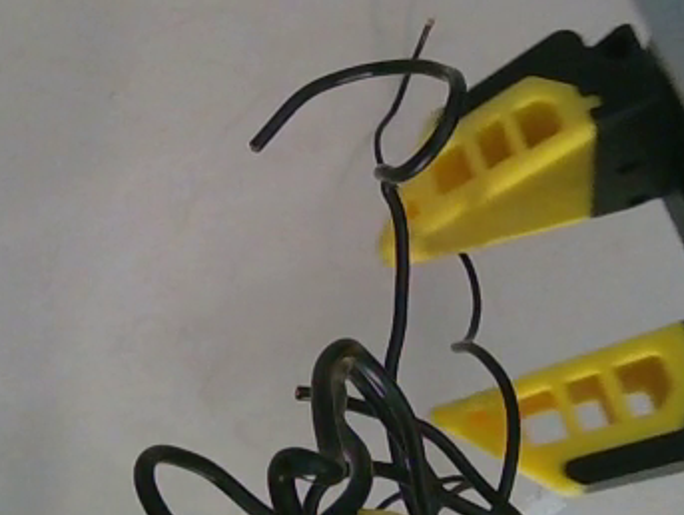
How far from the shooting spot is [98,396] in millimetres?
269

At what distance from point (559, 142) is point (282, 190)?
0.150m

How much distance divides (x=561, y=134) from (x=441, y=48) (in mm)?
186

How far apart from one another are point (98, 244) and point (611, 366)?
187 millimetres

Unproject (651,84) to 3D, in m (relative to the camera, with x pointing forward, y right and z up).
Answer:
(0.174, 0.067, 0.037)

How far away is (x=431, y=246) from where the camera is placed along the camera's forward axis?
0.677ft

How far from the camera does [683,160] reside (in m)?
0.189

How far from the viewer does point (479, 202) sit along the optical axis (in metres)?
0.191

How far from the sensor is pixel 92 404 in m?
0.268

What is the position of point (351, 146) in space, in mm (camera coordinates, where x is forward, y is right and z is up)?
(327, 4, 46)

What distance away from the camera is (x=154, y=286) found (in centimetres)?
28.5

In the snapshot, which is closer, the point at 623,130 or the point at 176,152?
the point at 623,130

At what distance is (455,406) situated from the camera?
18.2 cm

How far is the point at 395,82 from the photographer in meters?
0.341

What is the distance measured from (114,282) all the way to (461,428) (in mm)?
151

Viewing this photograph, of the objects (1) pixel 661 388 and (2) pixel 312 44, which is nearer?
(1) pixel 661 388

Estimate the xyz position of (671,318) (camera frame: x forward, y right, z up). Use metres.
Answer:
(0.365, 0.149, -0.028)

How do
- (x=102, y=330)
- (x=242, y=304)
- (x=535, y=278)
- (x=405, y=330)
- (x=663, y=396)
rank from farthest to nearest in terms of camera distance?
1. (x=535, y=278)
2. (x=405, y=330)
3. (x=242, y=304)
4. (x=102, y=330)
5. (x=663, y=396)

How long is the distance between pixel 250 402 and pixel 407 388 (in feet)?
0.210

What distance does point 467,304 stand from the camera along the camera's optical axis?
329 mm

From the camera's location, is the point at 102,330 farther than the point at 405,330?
No

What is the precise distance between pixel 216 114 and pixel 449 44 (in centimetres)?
11.5

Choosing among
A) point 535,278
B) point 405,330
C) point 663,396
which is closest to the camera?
point 663,396
